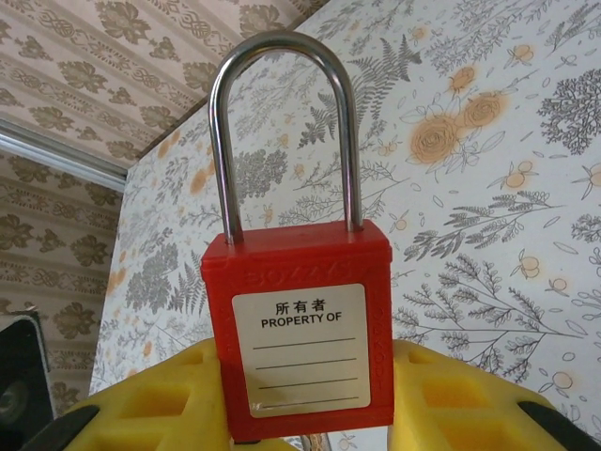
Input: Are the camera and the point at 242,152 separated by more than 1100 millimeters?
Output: no
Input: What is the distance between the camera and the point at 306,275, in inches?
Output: 2.9 inches.
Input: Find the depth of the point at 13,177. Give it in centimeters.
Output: Depth: 68.4 centimeters.
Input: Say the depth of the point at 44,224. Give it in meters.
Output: It's 0.700 meters away.
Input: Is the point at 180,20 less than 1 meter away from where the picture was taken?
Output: yes
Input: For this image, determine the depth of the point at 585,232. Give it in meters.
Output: Roughly 0.220 meters from the viewpoint.
